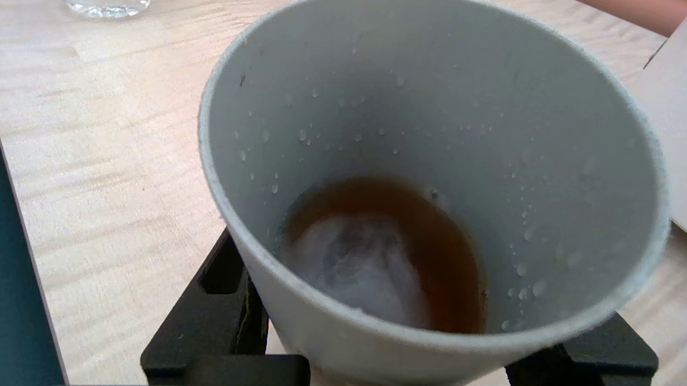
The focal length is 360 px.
> Distance of the spot at (x=28, y=216) from the lens, in cm? Leave out the unit.
17.2
> How far away from the viewer does the spot at (x=119, y=319) sit, in cm? Leave out the unit.
14.2
> Range to the spot at (x=422, y=209), in cm? Leave out the unit.
11.1
> Which lies at a shorter distance from the camera: the spot at (x=26, y=200) or the spot at (x=381, y=169)?
spot at (x=381, y=169)
> Could you estimate how far the spot at (x=476, y=137) is from the camera, in cm? Leave out the unit.
9.1
